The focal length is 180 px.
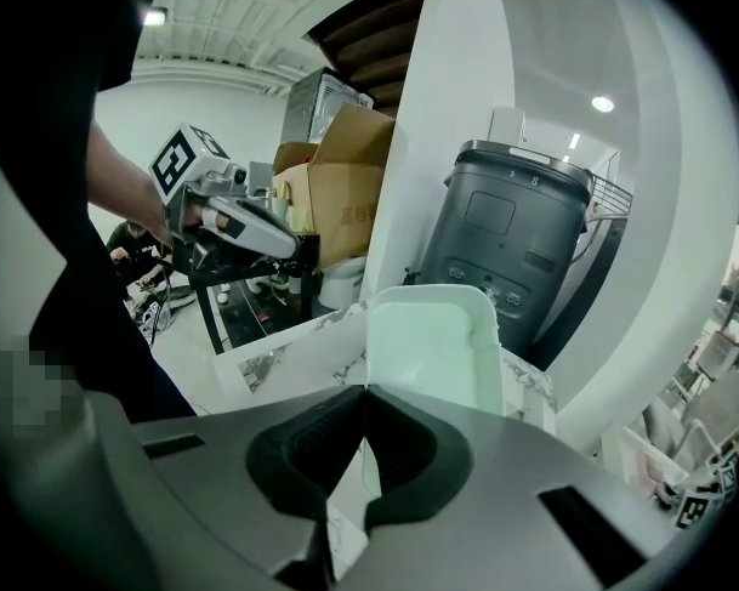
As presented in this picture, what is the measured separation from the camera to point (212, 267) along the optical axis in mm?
488

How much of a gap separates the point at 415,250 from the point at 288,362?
2.985 ft

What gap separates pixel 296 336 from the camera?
286 millimetres

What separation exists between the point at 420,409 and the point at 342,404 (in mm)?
39

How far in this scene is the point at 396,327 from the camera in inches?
4.52

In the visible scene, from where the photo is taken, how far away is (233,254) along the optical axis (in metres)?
0.210

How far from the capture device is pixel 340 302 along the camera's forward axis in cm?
127.7

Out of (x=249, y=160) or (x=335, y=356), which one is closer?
(x=335, y=356)

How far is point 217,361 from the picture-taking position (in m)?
0.202

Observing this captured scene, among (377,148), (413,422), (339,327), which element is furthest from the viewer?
(377,148)

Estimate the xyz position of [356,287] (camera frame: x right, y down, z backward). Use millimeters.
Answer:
(-93, -60, -1270)

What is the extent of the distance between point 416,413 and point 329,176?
0.857 metres

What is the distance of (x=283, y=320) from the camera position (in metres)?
0.944

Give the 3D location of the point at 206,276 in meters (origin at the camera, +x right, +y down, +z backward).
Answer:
(-0.534, -0.063, -0.484)

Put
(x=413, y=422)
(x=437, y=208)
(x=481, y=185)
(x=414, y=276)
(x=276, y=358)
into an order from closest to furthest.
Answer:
(x=413, y=422)
(x=276, y=358)
(x=414, y=276)
(x=481, y=185)
(x=437, y=208)

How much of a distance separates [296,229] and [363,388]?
0.805 metres

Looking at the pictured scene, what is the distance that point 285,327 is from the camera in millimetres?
911

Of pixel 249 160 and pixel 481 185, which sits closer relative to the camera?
pixel 481 185

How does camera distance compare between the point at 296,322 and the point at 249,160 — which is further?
the point at 249,160

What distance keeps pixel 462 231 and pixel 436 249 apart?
140 mm

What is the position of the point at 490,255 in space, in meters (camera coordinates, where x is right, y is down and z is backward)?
(0.433, -0.143, -0.575)

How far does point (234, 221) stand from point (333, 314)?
239mm

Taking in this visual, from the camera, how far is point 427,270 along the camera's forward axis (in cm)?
78.5
